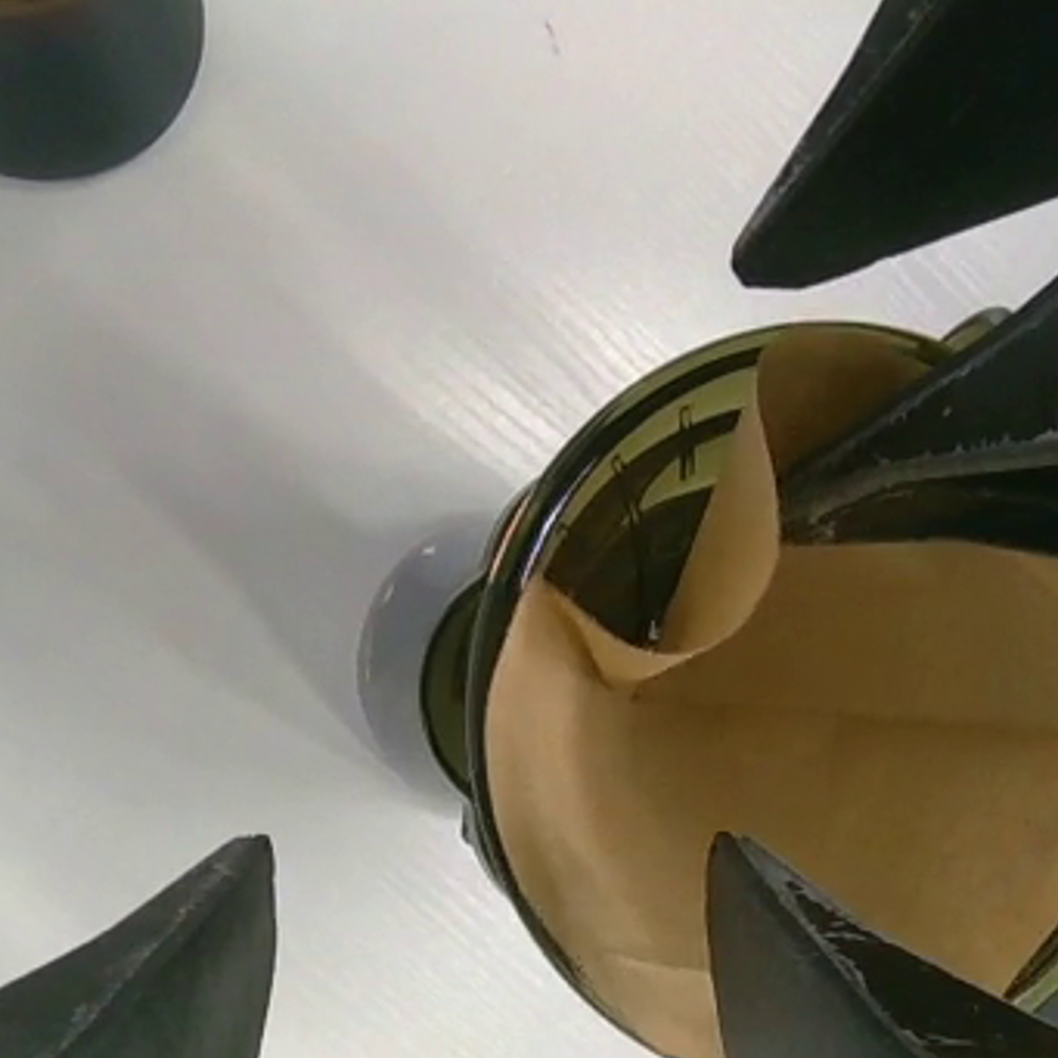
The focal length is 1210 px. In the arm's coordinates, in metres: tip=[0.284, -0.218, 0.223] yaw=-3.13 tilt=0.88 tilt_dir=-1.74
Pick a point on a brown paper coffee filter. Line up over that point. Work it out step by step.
Brown paper coffee filter: pixel (932, 721)
Spot straight below the gripper: (486, 854)
Error right in the picture ~ 0.062 m
Error up in the picture ~ 0.015 m
Picture right, in the arm's axes = (cos(yaw), sin(yaw)) = (cos(-3.13), sin(-3.13)) = (-1.000, -0.012)
Picture up, in the arm's axes = (-sin(yaw), cos(yaw)) = (0.012, -1.000)
Move = error right * picture right + error up * picture up = 0.062 * (-1.000, -0.012) + 0.015 * (0.012, -1.000) = (-0.062, -0.016) m
Goal = tip + move = (0.284, -0.218) + (-0.062, -0.016) = (0.222, -0.234) m
Length of the move = sqrt((-0.062)**2 + (-0.016)**2) = 0.064 m
Lined up to begin with (within 0.02 m)? 0.064 >= 0.02, so no
